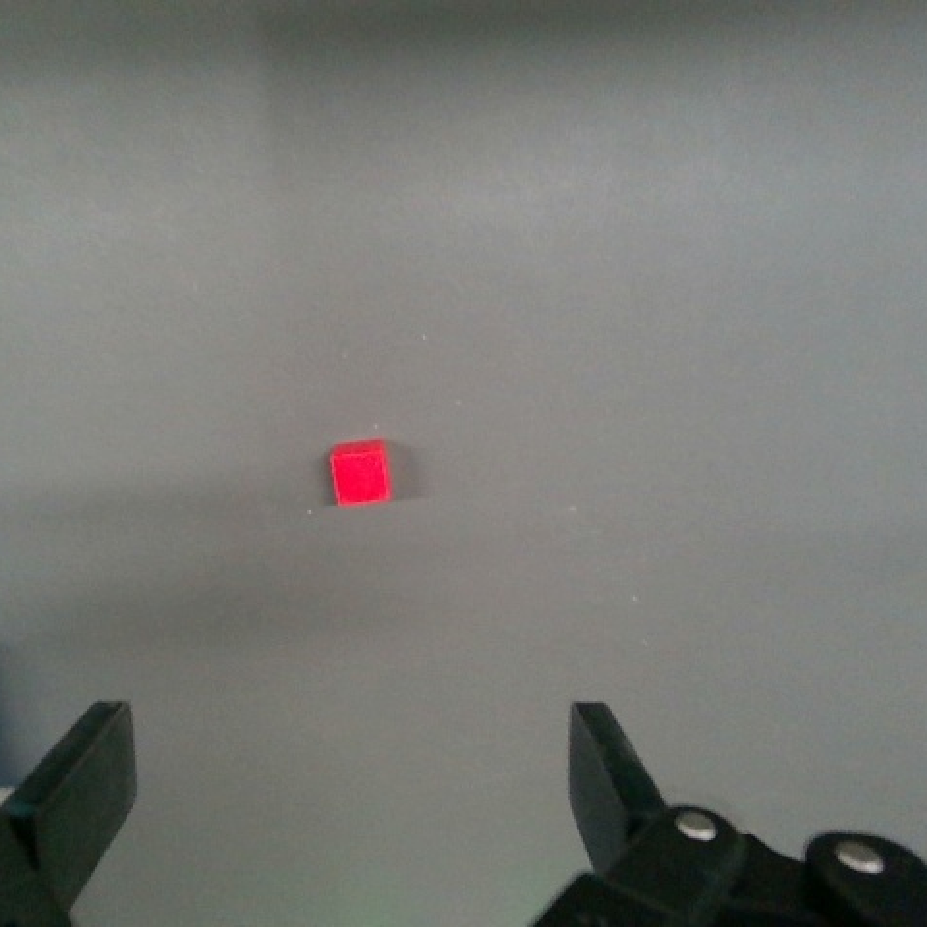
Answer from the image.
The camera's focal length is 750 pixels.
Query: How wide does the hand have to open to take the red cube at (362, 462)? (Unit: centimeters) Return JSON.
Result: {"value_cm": 3.8}
